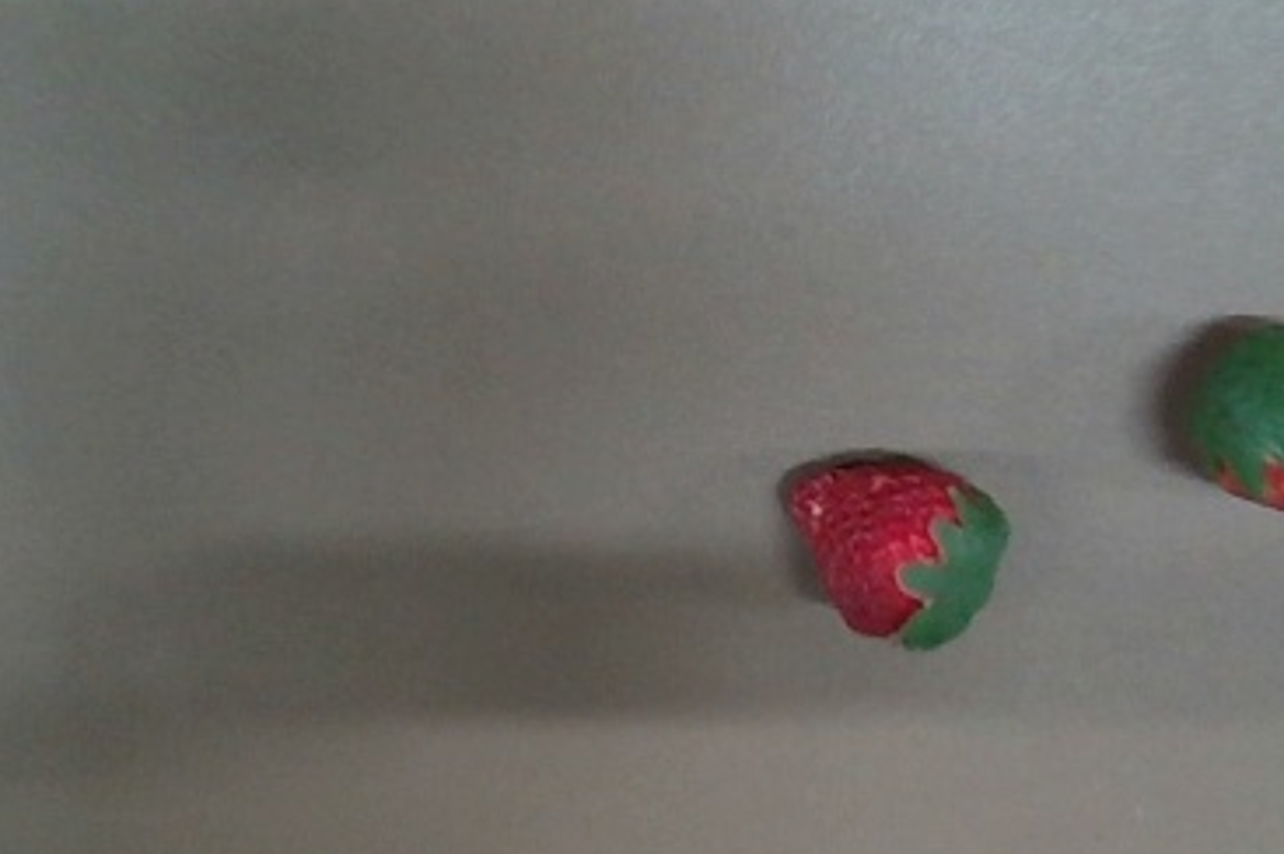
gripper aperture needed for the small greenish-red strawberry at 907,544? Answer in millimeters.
Close to 30 millimeters.
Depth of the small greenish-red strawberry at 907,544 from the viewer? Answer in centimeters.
Around 21.5 centimeters.
